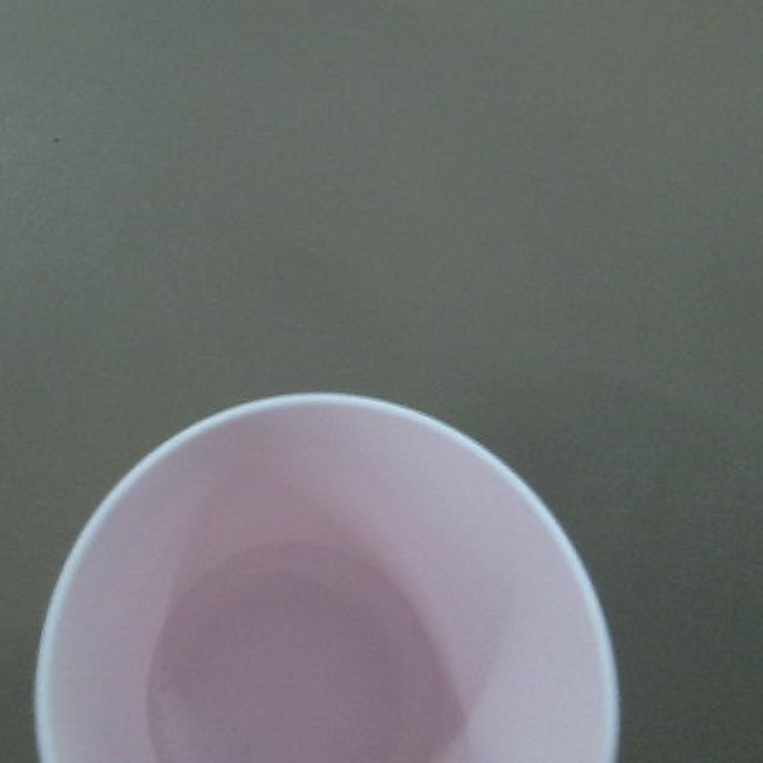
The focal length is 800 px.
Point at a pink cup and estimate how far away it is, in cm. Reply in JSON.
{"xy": [319, 582], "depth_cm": 18.5}
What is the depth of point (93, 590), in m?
0.12
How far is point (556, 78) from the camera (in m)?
0.27
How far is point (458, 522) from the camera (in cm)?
13.9
